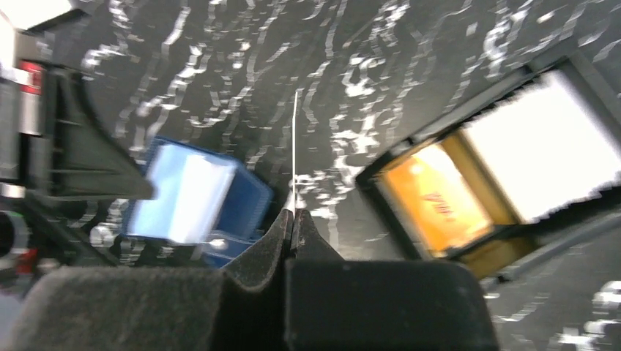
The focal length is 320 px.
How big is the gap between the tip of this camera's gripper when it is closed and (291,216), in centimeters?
1.7

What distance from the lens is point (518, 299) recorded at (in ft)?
0.921

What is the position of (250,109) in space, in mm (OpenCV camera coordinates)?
(-67, -76, 347)

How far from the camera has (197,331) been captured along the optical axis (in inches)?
1.28

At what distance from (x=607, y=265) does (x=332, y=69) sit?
29.9 centimetres

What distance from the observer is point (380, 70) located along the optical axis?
31.1 centimetres

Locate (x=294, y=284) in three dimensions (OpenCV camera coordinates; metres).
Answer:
(-0.002, 0.012, 0.035)

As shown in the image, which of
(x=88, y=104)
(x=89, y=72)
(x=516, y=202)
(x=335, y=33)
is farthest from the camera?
(x=89, y=72)

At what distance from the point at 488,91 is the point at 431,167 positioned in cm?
9.4

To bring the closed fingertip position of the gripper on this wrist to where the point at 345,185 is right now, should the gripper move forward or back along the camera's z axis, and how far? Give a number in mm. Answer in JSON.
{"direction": "forward", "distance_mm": 171}

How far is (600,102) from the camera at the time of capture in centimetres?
26.2

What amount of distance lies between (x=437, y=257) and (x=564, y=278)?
105 millimetres

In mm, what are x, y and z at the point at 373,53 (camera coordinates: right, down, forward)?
(62, -124, 313)

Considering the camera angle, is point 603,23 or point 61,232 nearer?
point 603,23

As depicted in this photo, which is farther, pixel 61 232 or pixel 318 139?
pixel 61 232

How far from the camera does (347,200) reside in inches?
12.58

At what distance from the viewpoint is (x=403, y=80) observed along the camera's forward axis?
0.306 metres

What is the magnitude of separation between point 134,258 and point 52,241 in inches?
5.26

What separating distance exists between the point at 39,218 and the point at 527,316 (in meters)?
0.582

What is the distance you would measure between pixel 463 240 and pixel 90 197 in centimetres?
32.9

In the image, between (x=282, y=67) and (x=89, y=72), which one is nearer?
(x=282, y=67)

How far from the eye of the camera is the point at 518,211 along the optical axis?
27.5 centimetres

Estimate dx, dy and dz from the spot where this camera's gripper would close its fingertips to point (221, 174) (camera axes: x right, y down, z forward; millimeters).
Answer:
(-75, -22, 144)

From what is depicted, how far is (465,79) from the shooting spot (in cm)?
29.2

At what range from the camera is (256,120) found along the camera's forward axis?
0.344 m

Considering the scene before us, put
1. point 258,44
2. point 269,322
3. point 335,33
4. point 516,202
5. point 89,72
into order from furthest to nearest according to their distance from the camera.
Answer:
point 89,72, point 258,44, point 335,33, point 516,202, point 269,322

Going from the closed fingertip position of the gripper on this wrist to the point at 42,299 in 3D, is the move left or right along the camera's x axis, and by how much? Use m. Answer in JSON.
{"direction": "left", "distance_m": 0.019}
